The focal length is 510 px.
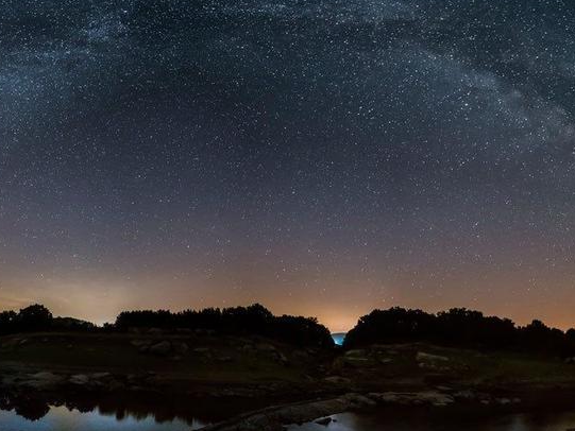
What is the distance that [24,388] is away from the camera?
2342 inches

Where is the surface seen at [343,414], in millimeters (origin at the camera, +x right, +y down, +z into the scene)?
(5734, 19452, 47962)

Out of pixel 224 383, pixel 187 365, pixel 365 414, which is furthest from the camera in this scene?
pixel 187 365

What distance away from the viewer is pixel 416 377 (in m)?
74.4

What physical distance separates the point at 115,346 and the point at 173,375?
1626 centimetres

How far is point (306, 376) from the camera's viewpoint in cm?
7631

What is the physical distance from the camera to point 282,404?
4882 centimetres

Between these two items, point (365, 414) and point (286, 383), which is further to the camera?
point (286, 383)

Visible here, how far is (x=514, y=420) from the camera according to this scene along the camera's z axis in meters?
44.1

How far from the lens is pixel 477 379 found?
73753 mm

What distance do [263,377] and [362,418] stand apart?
90.5 ft

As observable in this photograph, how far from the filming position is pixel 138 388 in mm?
63405

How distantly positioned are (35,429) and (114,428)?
507 cm

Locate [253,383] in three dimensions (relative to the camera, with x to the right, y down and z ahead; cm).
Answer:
(-381, 2160, 6488)

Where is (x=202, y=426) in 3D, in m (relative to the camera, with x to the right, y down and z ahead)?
(-6.25, 16.50, 40.05)

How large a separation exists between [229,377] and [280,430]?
32.3 meters

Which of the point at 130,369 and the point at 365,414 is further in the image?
the point at 130,369

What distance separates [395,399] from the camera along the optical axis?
2198 inches

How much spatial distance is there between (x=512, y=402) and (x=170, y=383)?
42.0 m

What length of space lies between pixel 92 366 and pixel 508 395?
5644cm

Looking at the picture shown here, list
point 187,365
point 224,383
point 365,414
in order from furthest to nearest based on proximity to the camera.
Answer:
1. point 187,365
2. point 224,383
3. point 365,414

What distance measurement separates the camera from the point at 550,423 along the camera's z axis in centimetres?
4270
